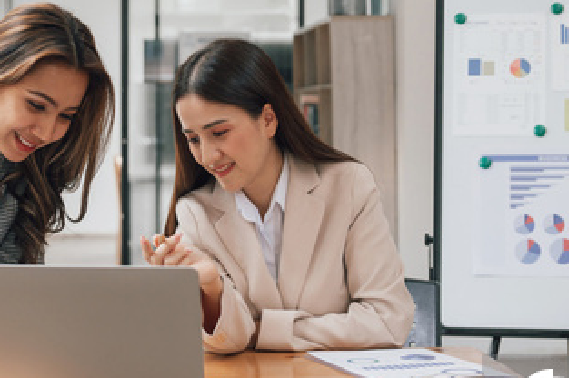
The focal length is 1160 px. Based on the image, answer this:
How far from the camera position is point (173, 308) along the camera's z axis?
4.73 ft

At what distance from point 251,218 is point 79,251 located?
6976mm

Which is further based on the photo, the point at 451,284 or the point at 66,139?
the point at 451,284

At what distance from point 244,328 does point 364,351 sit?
0.21 metres

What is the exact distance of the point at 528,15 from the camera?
2.91 meters

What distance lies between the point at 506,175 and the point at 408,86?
9.32 feet

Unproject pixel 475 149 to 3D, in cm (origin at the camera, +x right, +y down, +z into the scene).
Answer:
(47, -10, 291)

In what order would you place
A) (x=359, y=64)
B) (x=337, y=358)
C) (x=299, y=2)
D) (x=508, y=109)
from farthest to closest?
1. (x=299, y=2)
2. (x=359, y=64)
3. (x=508, y=109)
4. (x=337, y=358)

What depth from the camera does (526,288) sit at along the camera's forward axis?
285 centimetres

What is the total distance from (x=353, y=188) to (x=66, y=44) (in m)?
0.63

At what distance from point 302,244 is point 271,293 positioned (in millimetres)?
110

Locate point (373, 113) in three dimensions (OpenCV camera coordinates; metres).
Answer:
(0.44, -0.38, 5.85)

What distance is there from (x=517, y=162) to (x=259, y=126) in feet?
3.00

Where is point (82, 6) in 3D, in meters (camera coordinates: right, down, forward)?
(-1.32, -1.19, 7.45)

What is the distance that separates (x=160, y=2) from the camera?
7.29m

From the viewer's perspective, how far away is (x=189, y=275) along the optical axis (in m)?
1.43

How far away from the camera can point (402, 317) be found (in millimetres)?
2122

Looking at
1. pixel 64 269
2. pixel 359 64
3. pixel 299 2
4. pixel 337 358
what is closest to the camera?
pixel 64 269

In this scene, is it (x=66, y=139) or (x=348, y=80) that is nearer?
(x=66, y=139)

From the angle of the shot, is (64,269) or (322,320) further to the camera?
(322,320)

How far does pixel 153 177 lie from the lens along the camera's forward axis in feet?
24.3

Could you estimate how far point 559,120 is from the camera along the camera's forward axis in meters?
2.87

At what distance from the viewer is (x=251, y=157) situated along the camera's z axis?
7.23ft
